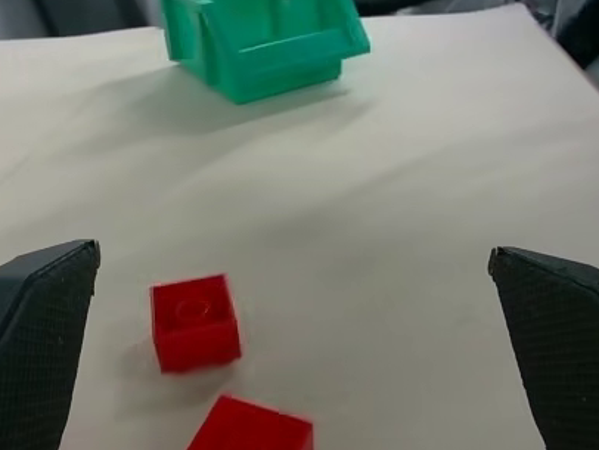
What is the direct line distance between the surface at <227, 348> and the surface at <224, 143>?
22.9 cm
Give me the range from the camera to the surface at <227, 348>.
23.5 cm
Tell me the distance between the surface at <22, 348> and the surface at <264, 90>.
45.0 cm
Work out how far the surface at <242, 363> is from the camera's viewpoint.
23.8 cm
